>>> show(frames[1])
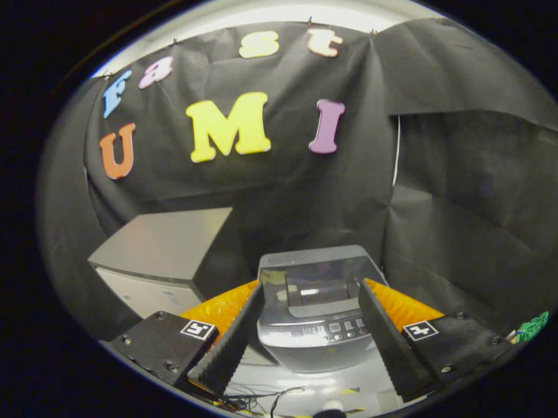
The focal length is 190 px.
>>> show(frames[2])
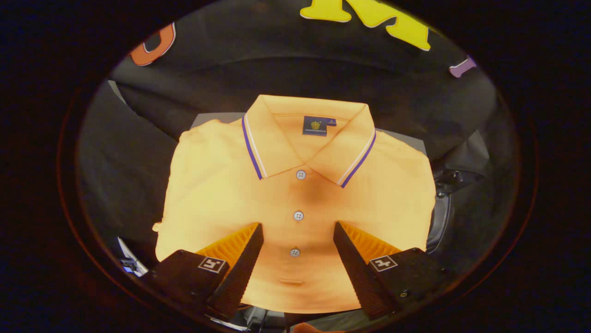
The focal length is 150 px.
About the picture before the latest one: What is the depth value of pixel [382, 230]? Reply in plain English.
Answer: That's 81.0 centimetres.
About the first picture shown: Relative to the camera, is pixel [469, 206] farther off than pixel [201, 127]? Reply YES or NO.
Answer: NO.
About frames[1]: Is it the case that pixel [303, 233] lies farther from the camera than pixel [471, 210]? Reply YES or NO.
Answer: YES.
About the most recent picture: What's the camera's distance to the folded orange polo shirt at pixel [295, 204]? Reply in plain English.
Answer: I'd estimate 14.0 centimetres.
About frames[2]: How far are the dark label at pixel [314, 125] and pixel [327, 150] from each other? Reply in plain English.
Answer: Around 3.9 centimetres, point to point.
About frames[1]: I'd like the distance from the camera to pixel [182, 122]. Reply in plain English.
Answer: Maybe 56.0 centimetres.
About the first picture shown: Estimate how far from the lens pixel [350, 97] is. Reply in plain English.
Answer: 54.6 centimetres or so.
